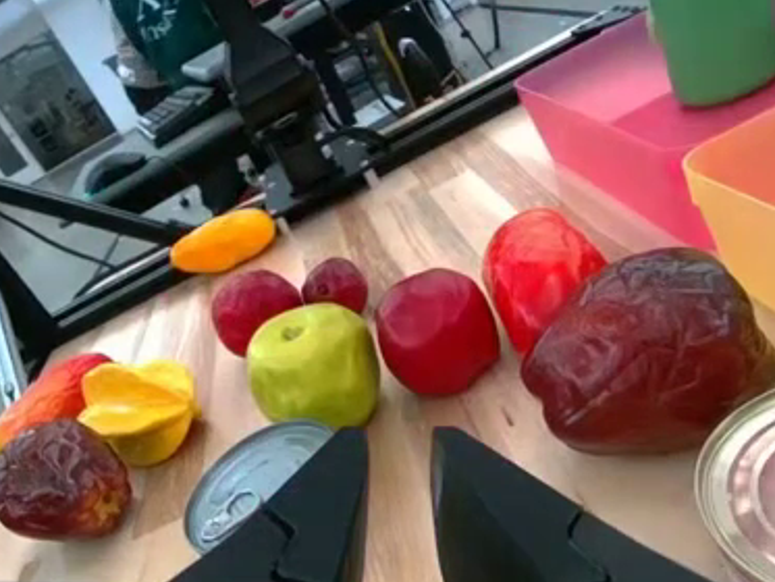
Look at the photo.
Up or down, going by the wrist camera, to point the end effector at the tin can located at 262,460?
down
Determine whether the gripper is lined up with the apple located at 314,366 to a tolerance of 2 inches.
No
how far till the fingertips are even with the tin can located at 262,460
(in inches) A rough figure will do.
8
Along the approach direction, how far must the gripper still advance to reach the dark red fruit located at 337,283? (in inches) A rough figure will do.
14
